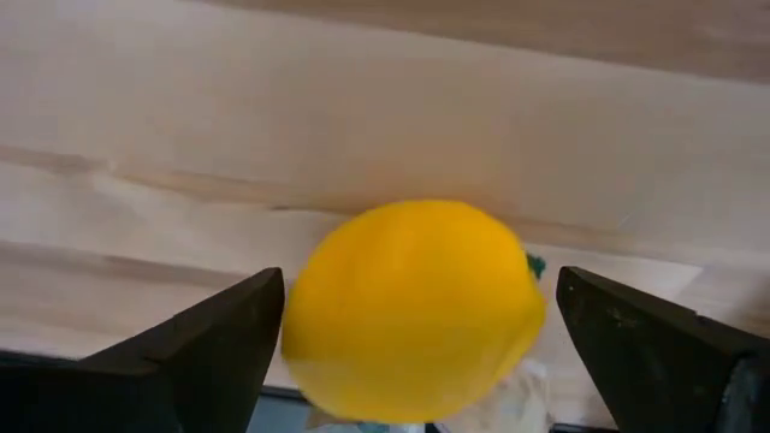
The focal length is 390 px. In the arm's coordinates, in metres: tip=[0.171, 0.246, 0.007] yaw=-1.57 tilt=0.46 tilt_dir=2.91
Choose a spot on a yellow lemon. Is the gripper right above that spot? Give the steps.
Yellow lemon: at (414, 309)
Where the gripper would land: (430, 283)
Gap right in the image ≈ -0.004 m
Gap up in the image ≈ 0.017 m (measured in the arm's xy plane; from this camera angle, the point appears below the landing spot)
Image right, in the arm's axes = (cos(yaw), sin(yaw)) = (cos(-1.57), sin(-1.57)) = (0.001, -1.000)
Image up, in the arm's axes = (-sin(yaw), cos(yaw)) = (1.000, 0.001)
Move = gap right * image right + gap up * image up = -0.004 * (0.001, -1.000) + 0.017 * (1.000, 0.001) = (0.017, 0.004) m
Target = tip + move = (0.171, 0.246) + (0.017, 0.004) = (0.188, 0.250) m
Length of the move = sqrt(0.017^2 + 0.004^2) = 0.017 m
Lined up (within 0.02 m)? 0.017 < 0.02, so yes
